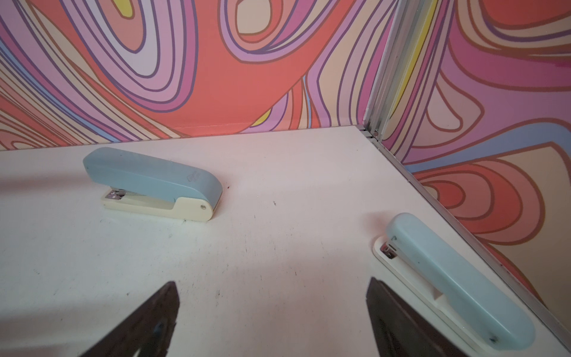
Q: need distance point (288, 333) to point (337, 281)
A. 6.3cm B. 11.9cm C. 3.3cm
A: A
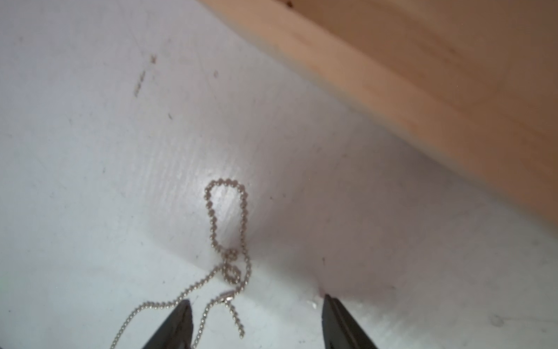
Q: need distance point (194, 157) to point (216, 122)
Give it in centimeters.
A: 1.7cm
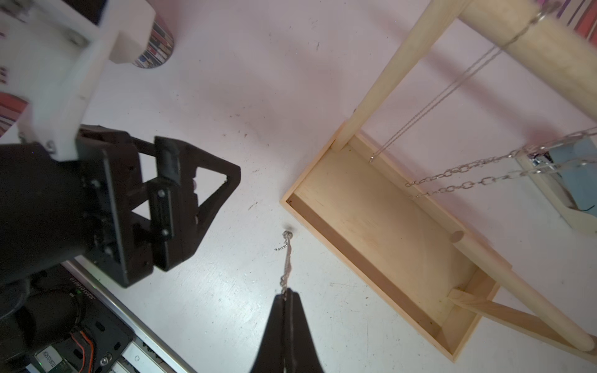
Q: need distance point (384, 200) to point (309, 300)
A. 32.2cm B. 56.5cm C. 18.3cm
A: C
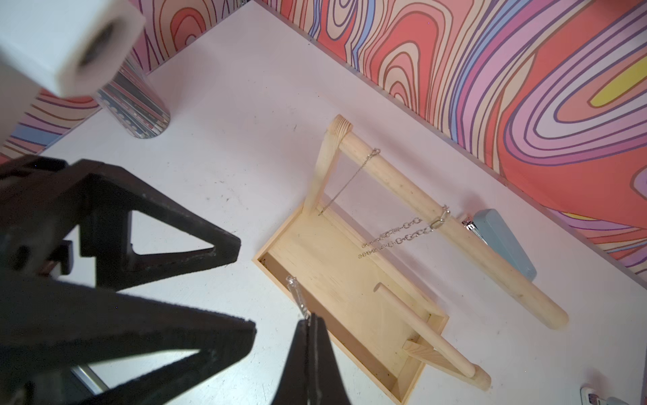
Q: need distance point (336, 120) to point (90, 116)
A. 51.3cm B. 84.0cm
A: A
